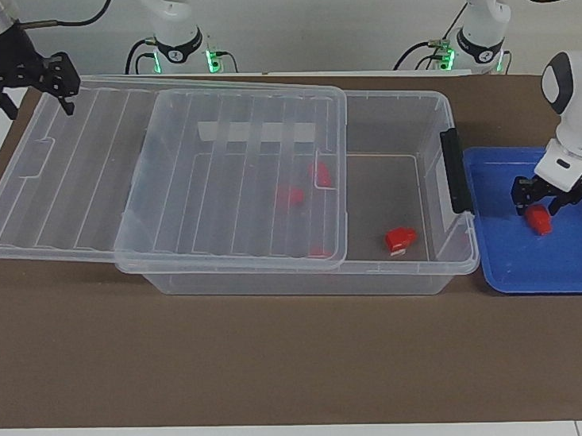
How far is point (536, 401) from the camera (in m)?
0.807
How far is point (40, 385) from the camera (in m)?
0.809
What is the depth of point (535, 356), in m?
0.853
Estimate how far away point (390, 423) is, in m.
0.785
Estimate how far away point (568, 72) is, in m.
0.779
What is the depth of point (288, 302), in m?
0.900
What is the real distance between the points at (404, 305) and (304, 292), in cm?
18.7
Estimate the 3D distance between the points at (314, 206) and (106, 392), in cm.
46.0
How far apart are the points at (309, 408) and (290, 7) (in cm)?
142.1
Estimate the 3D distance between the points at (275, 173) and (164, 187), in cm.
18.9
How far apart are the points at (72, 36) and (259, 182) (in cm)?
143.1
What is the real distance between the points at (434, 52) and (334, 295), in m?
0.838
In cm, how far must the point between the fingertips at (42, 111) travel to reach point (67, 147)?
15.6
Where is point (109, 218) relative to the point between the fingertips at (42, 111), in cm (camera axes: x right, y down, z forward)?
7.4, 16.7, 6.0
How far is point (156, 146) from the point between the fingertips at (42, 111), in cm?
19.5
